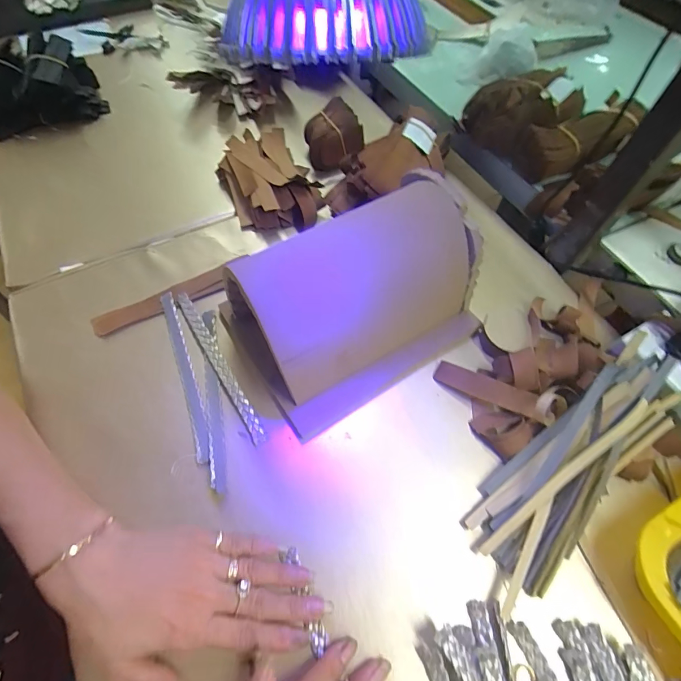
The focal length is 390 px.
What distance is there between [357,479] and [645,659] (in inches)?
8.57

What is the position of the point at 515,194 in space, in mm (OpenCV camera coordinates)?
(211, -176, 471)

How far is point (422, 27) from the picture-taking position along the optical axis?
604mm

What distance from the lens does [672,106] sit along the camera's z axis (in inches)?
11.21

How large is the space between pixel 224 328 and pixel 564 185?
1.250 ft

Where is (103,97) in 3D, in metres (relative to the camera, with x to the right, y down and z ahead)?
(-0.348, -0.357, 0.572)

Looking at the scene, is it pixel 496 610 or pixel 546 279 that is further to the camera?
pixel 546 279

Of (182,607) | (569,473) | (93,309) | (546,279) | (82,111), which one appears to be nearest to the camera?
(182,607)

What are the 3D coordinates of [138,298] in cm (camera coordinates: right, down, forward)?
(-20.5, -4.3, 39.6)

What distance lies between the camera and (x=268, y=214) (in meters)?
0.433

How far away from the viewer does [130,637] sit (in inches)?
9.27

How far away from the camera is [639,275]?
1.248 ft

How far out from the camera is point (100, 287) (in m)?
0.404

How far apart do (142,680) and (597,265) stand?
513 millimetres

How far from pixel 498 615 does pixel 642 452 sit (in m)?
0.171

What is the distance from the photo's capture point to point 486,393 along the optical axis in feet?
1.113

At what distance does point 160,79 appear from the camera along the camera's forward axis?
1.941ft

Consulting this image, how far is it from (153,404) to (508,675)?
0.332 m

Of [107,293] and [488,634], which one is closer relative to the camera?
[488,634]

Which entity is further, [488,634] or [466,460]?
[466,460]

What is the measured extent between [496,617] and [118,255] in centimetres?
47.9

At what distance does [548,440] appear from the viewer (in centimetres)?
31.6

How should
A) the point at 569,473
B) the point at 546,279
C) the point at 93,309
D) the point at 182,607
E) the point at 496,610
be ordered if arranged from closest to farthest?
the point at 182,607 → the point at 496,610 → the point at 569,473 → the point at 93,309 → the point at 546,279
